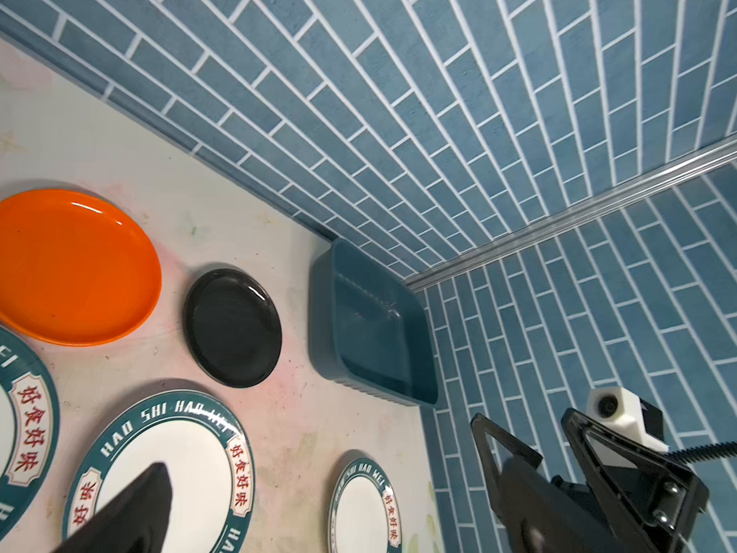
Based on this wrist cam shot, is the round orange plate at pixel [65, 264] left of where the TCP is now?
Yes.
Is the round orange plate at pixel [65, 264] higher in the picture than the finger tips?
Yes.
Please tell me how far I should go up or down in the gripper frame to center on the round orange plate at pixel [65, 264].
Down 4.9 cm.
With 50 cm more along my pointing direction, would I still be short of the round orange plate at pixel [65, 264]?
No.
